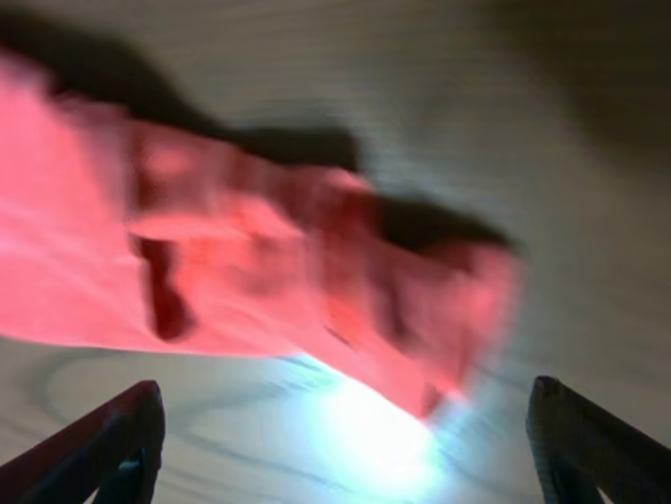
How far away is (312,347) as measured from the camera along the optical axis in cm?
18.7

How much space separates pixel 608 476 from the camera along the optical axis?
65 mm

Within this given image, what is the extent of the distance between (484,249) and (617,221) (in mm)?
45

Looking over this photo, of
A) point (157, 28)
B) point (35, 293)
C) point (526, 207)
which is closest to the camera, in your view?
point (526, 207)

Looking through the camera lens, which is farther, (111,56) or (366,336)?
(111,56)

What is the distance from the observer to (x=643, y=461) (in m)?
0.06

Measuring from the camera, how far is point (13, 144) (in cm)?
19.3

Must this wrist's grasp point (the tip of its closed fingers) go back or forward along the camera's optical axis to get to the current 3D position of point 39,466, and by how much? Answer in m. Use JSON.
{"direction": "back", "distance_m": 0.032}

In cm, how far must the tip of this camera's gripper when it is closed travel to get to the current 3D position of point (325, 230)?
8.4

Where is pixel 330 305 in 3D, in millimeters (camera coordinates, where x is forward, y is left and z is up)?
(171, 2, -20)

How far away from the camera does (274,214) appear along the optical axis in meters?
0.17

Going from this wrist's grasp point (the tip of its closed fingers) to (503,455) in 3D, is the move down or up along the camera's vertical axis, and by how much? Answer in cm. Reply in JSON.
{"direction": "down", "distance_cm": 5.2}

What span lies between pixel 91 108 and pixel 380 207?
0.12 meters

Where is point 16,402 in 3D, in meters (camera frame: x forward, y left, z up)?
(0.276, 0.194, -0.091)

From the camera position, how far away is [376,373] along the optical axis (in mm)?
178

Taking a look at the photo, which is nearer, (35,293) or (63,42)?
(63,42)

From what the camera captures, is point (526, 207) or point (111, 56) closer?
point (526, 207)

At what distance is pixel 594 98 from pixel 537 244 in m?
0.05

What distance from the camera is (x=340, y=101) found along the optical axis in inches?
6.66

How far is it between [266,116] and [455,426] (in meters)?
0.15

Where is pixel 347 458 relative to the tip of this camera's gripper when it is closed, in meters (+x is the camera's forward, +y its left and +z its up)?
(0.120, -0.004, -0.064)

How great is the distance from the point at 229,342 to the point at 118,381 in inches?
3.42

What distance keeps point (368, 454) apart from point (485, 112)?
15.7 centimetres

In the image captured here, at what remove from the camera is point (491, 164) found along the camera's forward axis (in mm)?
160

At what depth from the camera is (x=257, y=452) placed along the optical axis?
231mm

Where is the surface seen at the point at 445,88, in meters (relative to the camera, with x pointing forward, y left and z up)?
(0.157, -0.038, 0.057)

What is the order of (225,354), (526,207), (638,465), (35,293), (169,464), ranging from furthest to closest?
1. (169,464)
2. (35,293)
3. (225,354)
4. (526,207)
5. (638,465)
